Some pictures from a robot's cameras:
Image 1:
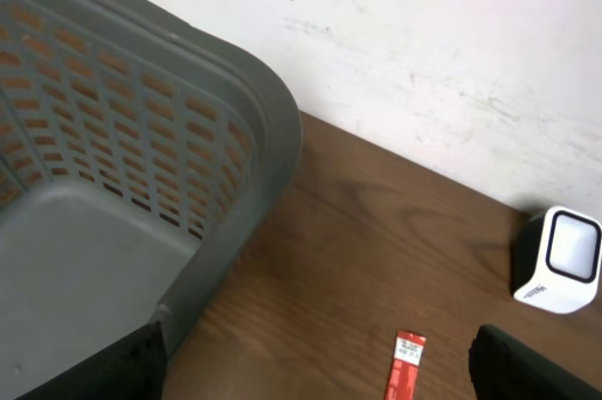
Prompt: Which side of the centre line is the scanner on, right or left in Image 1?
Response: right

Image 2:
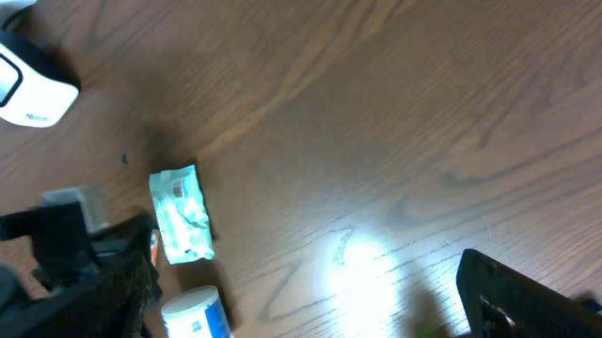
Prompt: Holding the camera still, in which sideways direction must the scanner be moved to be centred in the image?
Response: right

